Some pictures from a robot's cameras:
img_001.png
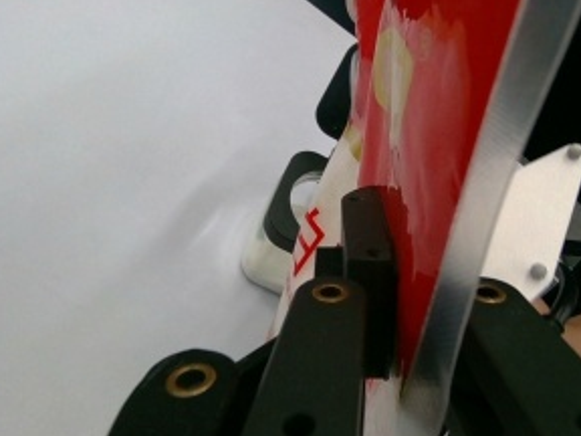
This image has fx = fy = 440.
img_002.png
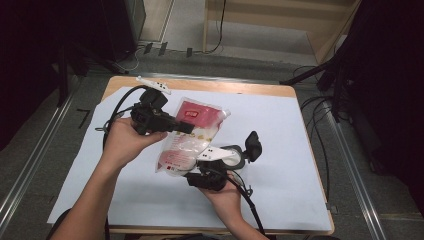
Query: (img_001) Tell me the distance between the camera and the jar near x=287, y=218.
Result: 270 millimeters
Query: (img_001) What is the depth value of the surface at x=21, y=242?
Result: 296 millimeters
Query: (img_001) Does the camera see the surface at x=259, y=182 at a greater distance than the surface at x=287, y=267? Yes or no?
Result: Yes
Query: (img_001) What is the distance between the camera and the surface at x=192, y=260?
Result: 325 millimeters
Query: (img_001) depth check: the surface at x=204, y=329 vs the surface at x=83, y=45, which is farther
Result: The surface at x=83, y=45
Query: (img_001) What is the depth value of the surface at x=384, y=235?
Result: 90 millimeters
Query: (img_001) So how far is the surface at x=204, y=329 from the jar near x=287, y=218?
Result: 101 millimeters
